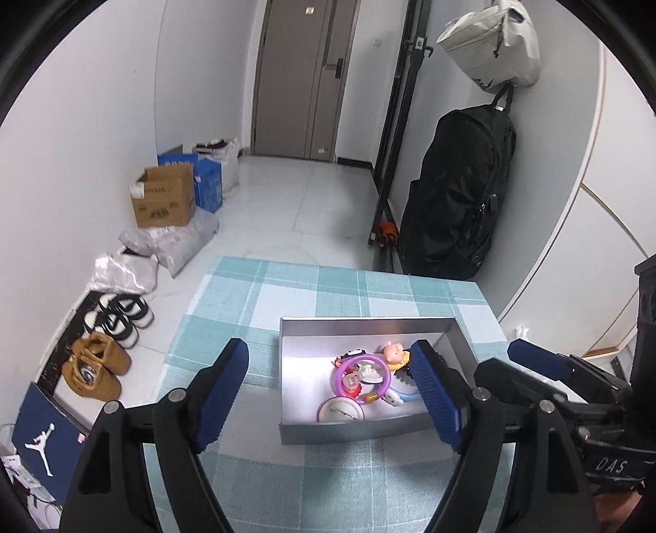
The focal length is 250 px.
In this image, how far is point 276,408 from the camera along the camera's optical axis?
210 mm

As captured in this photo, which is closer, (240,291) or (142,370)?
(240,291)

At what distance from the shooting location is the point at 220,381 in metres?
0.081

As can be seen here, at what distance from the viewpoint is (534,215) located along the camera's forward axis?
1.173ft

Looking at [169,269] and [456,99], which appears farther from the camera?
[169,269]

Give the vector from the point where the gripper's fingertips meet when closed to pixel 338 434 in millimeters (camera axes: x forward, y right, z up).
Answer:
(37, 8, -83)

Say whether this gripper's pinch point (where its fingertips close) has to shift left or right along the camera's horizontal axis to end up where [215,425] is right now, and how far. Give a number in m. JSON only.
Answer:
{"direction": "left", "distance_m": 0.038}

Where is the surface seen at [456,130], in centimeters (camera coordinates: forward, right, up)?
(42.3, 27.9, 32.2)

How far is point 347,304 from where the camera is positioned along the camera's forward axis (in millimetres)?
330

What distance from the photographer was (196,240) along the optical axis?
97.0 centimetres

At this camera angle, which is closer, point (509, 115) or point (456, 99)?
point (509, 115)

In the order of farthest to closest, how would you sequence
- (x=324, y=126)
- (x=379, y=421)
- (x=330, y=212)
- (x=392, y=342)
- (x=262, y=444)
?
(x=324, y=126), (x=330, y=212), (x=392, y=342), (x=262, y=444), (x=379, y=421)

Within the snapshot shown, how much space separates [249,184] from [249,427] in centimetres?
175.6

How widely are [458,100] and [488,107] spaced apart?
0.345m

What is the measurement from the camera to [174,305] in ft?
2.572

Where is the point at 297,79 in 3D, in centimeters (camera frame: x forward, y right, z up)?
(176.7, -27.0, 182.2)

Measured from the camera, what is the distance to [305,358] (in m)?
0.254

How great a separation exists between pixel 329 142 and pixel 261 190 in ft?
3.394

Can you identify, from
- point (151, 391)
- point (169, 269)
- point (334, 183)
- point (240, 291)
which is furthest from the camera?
point (334, 183)

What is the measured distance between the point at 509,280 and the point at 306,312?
0.432m

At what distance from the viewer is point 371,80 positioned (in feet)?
5.729

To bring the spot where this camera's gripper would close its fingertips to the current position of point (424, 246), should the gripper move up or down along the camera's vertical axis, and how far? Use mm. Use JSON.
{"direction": "up", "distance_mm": 111}

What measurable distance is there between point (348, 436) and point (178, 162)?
129.8 centimetres

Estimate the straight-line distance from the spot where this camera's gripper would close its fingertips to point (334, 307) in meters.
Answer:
0.192

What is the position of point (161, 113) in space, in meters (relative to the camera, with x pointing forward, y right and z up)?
(0.852, -0.830, 0.827)

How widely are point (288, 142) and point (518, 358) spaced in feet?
8.329

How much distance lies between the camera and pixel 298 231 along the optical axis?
126.4 centimetres
